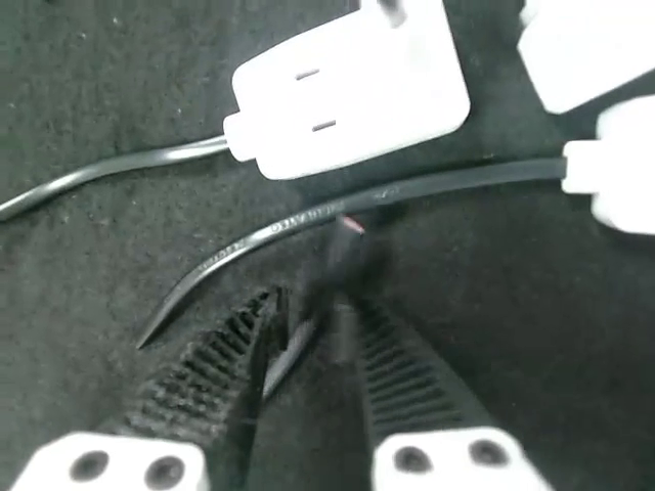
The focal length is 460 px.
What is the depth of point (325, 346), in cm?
12.9
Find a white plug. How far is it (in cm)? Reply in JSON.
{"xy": [613, 184], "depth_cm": 9.5}
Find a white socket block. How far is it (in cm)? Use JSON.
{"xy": [347, 92], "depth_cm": 9.7}
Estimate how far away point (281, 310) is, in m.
0.121
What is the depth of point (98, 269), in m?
0.140
